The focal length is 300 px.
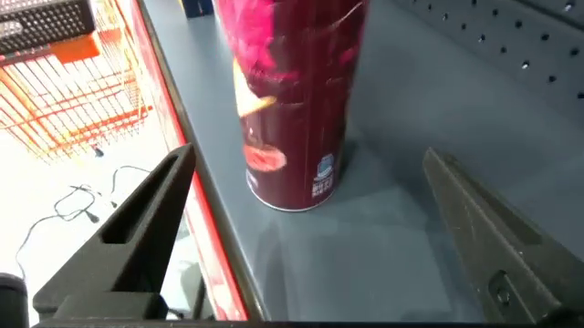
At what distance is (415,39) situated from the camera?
1.140 feet

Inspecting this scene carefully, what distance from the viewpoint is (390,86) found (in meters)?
0.300

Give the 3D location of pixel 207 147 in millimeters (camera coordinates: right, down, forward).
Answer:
(-72, -12, 254)

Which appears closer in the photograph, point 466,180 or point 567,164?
point 466,180

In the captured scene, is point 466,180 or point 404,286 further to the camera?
point 404,286

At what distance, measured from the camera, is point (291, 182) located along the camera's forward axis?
18.4 centimetres

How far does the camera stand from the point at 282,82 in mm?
125

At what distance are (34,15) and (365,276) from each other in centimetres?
70.0

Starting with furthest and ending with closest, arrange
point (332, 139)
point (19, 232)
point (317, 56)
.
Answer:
point (19, 232)
point (332, 139)
point (317, 56)

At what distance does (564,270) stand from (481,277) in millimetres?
21

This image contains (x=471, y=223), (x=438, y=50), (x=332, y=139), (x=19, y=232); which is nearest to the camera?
(x=471, y=223)

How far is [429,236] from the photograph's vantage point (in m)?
0.205

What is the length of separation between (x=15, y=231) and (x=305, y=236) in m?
1.511

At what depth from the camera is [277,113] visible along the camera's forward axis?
14.1 cm

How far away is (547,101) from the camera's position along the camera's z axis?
0.269m

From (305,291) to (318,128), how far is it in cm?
10.4

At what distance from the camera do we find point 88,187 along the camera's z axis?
1.283m

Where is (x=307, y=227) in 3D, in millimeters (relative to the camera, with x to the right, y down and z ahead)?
(11, 47, 211)

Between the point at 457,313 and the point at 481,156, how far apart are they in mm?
128

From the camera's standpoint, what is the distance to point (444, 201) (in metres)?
0.107

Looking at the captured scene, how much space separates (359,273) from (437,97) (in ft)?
0.629

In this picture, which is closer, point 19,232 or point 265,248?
point 265,248

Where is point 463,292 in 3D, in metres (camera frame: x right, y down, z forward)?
(0.106, 0.081, 0.184)
